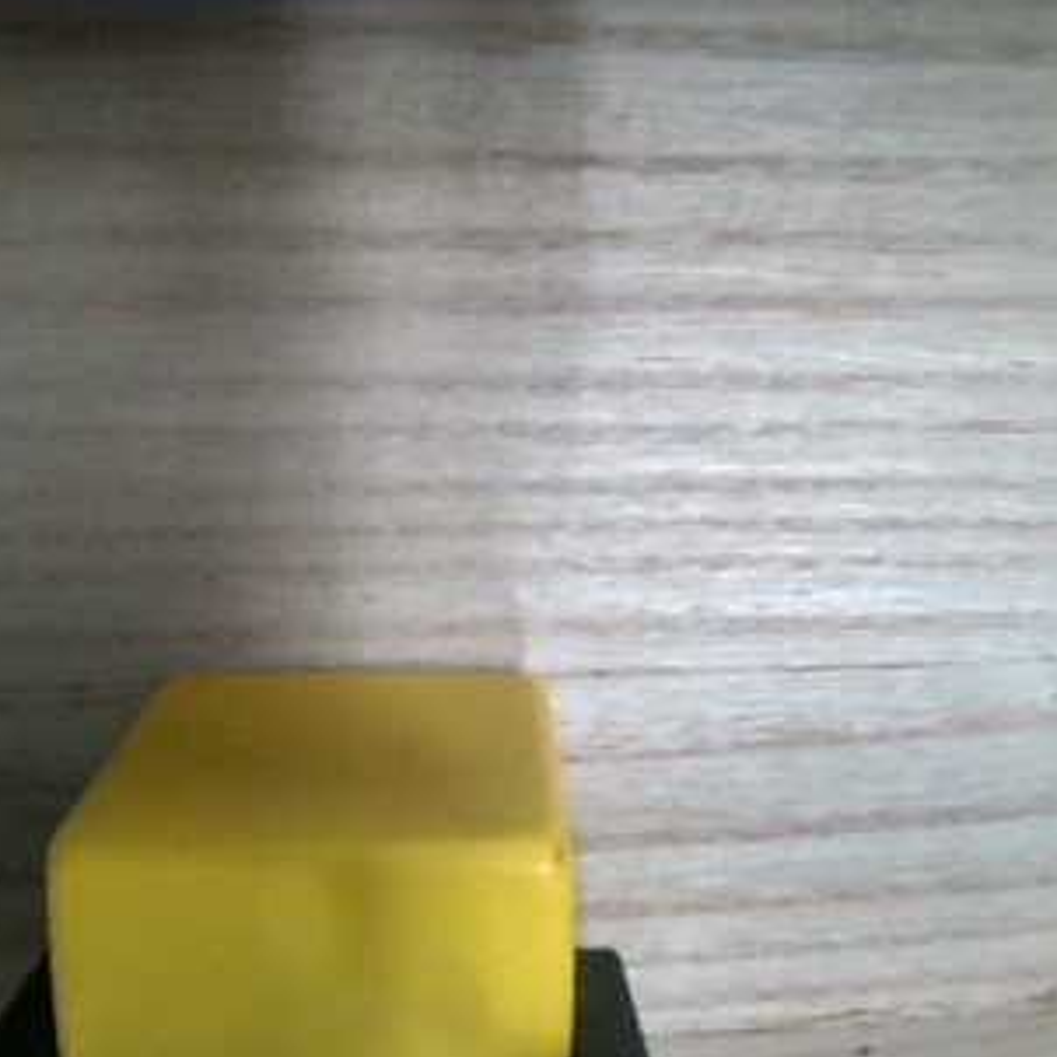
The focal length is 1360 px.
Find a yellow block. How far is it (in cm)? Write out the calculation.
Position in the image: (320, 971)
Edge pixels: (50, 980), (572, 980)
Apparent size = 572 - 50 = 522 px
True size: about 4.8 cm
Depth = focal length * true size / apparent size = 1360 * 4.8 / 522 = 12.5 cm
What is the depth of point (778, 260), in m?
0.162
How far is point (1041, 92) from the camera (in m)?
0.159
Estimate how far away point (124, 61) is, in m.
0.151
